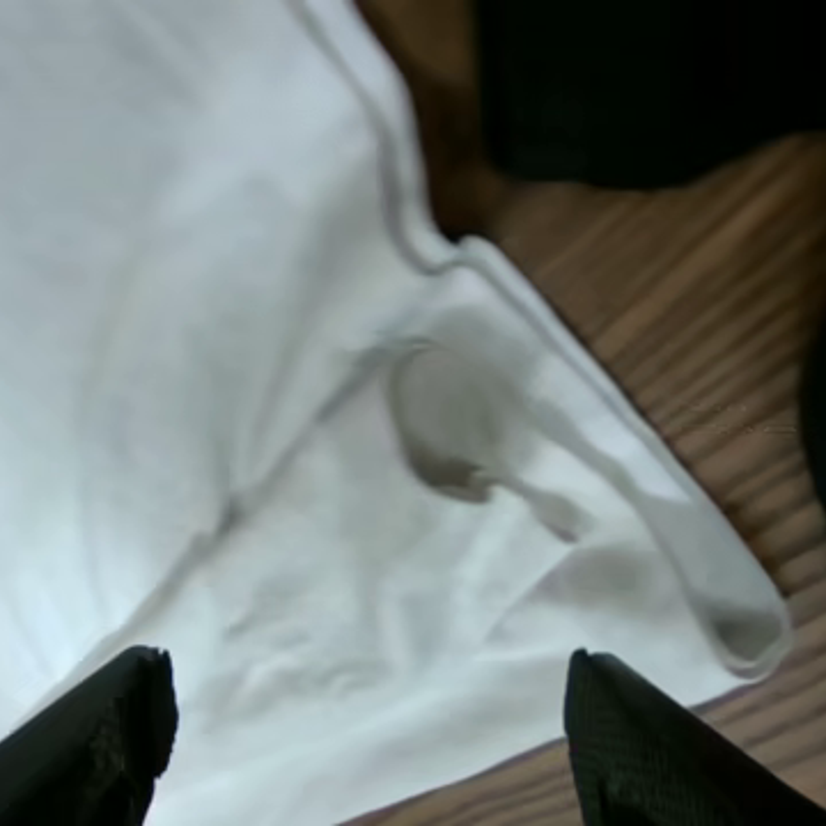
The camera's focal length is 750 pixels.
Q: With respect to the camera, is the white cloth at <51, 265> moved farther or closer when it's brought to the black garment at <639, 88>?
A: closer
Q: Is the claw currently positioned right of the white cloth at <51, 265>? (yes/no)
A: Yes.
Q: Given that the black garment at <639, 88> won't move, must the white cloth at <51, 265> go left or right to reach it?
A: right
